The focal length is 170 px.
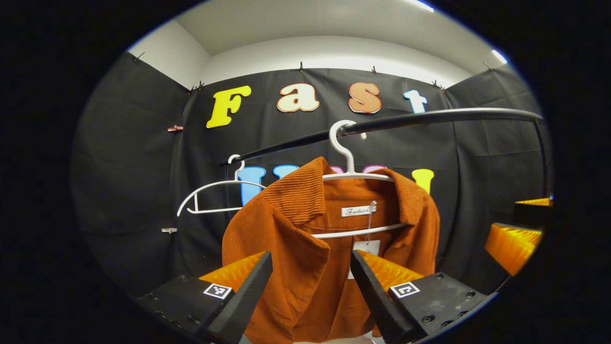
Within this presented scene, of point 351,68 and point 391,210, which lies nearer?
point 391,210

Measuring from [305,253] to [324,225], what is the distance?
6.7 cm

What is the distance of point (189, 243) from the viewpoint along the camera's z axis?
0.750m

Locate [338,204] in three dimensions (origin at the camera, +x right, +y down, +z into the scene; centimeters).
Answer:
(5.3, 5.9, 25.1)

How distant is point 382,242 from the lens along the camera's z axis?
23.8 cm

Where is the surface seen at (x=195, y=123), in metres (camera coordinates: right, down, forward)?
(-0.704, -0.363, 0.823)

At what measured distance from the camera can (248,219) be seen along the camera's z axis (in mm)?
205

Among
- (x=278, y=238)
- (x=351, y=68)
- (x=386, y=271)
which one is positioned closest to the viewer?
(x=386, y=271)

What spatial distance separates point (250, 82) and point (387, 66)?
0.964 m

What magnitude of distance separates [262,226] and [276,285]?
10.7 centimetres

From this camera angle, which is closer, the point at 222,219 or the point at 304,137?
the point at 304,137

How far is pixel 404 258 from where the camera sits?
0.708ft

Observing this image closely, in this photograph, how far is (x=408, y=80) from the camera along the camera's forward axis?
757mm

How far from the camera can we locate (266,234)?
0.193m

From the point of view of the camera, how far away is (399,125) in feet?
0.586

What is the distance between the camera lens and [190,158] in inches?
31.60

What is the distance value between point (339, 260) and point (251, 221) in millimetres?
171
